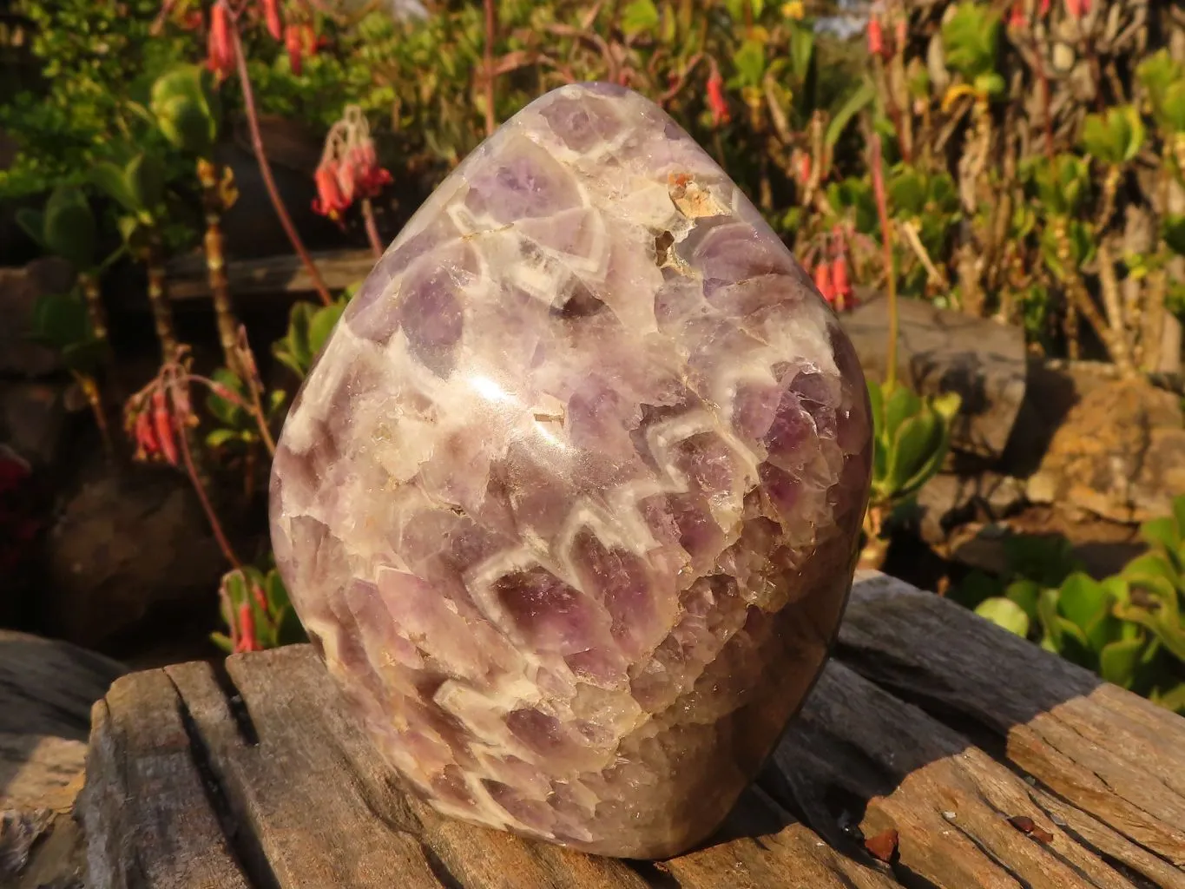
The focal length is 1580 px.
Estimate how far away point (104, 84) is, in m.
0.703
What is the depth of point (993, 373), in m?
0.626
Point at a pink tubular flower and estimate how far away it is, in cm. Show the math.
Location: (348, 166)
Edge pixels: (337, 220), (360, 109)
Size in the image = sqrt((360 - 337)^2 + (220 - 109)^2) = 113 px
True size ≈ 3.6 cm
Distance from the camera = focal length * true size / size in the image = 1580 * 3.6 / 113 = 50.3 cm
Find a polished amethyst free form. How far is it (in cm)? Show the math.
Location: (580, 487)
Edge pixels: (562, 843), (597, 84)
Size in the image = sqrt((597 - 562)^2 + (843 - 84)^2) = 760 px
True size ≈ 14.9 cm
Distance from the camera = focal length * true size / size in the image = 1580 * 14.9 / 760 = 31.0 cm
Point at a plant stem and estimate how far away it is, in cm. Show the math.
Location: (268, 174)
Edge pixels: (230, 31), (325, 304)
Size in the image = sqrt((325 - 230)^2 + (304 - 31)^2) = 289 px
True size ≈ 9.4 cm
Distance from the camera = focal length * true size / size in the image = 1580 * 9.4 / 289 = 51.4 cm
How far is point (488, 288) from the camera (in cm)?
30.7
